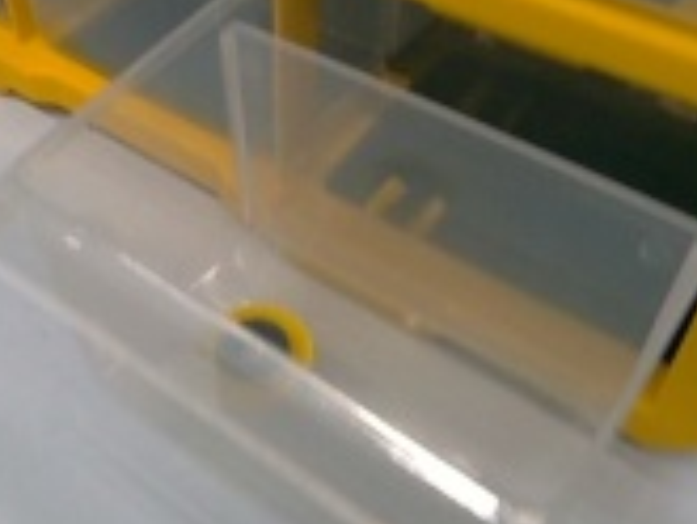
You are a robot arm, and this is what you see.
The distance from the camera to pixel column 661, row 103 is 8 inches.
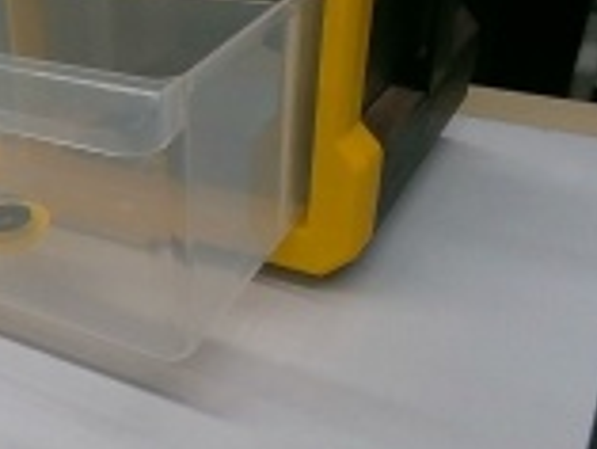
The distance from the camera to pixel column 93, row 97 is 7 inches.
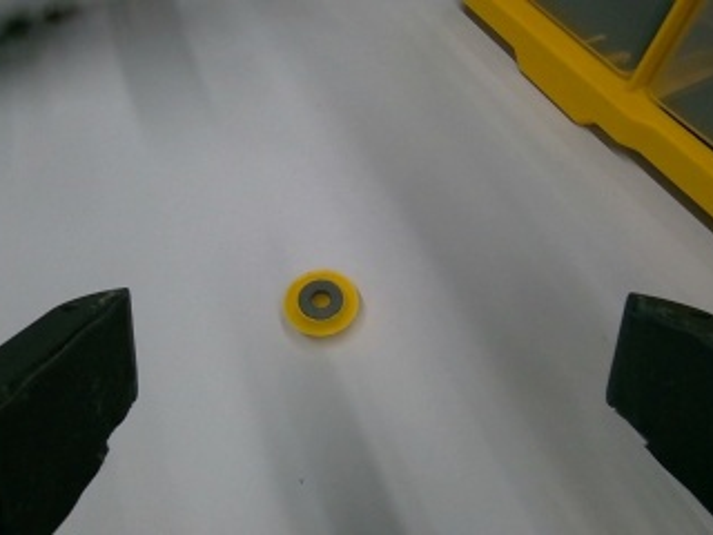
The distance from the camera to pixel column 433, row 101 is 10 inches.
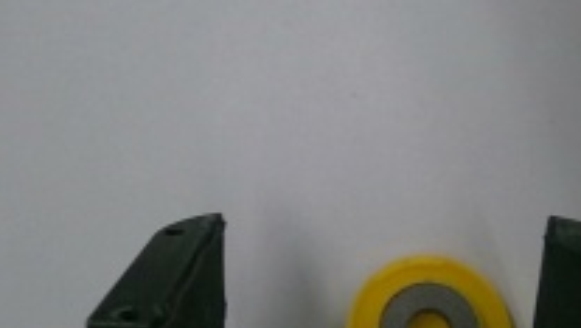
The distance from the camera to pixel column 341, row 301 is 5 inches.
